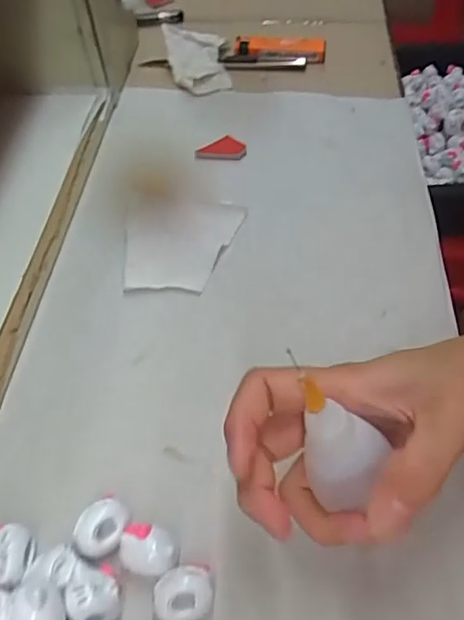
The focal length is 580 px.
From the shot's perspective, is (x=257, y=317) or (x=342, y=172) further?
(x=342, y=172)

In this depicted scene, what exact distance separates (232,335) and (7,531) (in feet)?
0.485

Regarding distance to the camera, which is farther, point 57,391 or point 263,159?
point 263,159

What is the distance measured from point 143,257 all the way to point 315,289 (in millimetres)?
111

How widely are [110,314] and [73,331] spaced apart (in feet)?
0.077

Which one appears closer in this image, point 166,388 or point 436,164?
point 166,388

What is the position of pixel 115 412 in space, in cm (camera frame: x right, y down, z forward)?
(-6.2, 5.4, 31.5)

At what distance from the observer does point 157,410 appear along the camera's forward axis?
31.4 centimetres

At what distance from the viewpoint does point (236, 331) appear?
0.338 metres

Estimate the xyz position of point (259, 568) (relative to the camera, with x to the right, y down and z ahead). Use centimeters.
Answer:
(1.3, 11.7, 26.8)

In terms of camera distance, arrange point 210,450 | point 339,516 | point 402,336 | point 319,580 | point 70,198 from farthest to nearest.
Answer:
point 70,198 > point 402,336 > point 210,450 > point 319,580 > point 339,516

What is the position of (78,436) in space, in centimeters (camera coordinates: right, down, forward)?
(-8.0, 6.5, 30.7)

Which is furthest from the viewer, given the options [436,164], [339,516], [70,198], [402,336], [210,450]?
[436,164]

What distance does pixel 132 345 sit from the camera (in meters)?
0.336

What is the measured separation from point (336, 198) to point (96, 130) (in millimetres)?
186

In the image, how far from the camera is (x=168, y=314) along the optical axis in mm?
347

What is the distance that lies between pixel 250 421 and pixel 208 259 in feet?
0.535

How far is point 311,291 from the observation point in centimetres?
35.0

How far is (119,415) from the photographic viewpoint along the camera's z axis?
1.031 feet

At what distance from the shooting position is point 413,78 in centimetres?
76.4

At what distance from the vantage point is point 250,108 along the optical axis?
1.500 feet

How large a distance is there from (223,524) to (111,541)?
0.170 feet

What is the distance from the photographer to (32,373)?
323 mm
